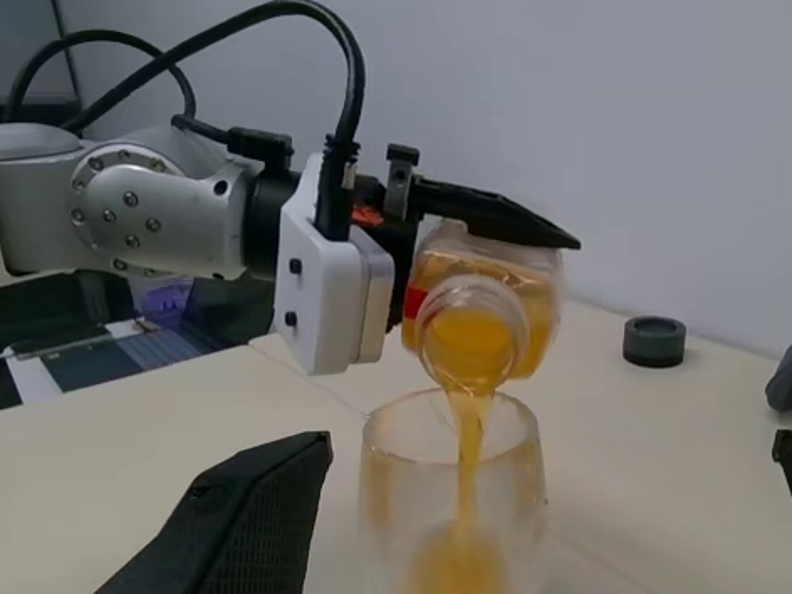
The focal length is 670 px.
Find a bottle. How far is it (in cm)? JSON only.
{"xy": [482, 314], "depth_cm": 22.5}
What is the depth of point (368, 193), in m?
0.26
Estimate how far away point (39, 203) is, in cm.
25.4
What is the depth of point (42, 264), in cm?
26.5
